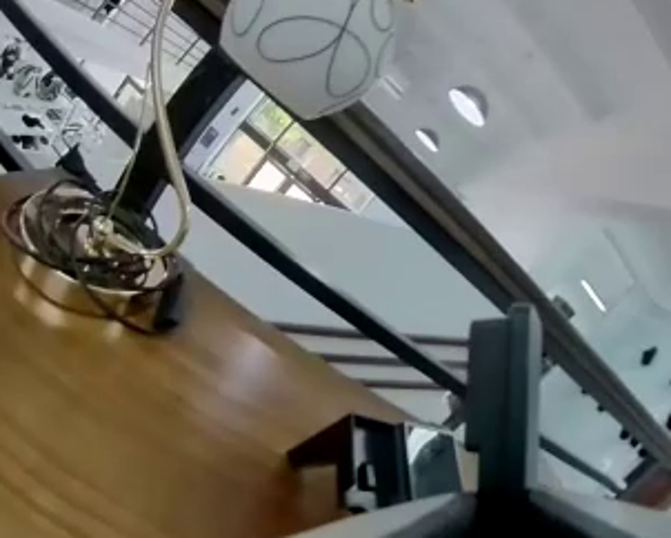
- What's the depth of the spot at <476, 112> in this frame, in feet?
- Around 13.0 ft.
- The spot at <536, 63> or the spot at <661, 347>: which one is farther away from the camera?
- That would be the spot at <536, 63>.
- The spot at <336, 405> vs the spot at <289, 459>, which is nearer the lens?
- The spot at <289, 459>, it seems.
